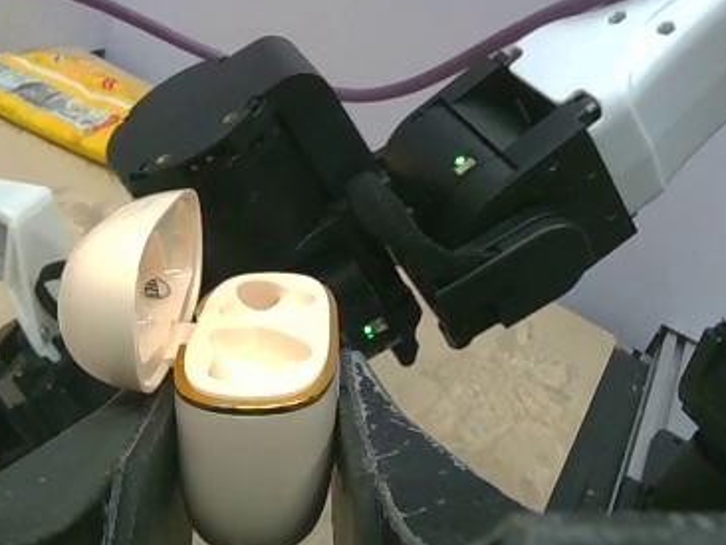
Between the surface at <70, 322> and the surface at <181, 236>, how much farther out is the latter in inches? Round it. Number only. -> 1
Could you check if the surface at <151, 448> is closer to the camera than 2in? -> No
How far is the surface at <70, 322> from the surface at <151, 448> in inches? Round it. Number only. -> 1
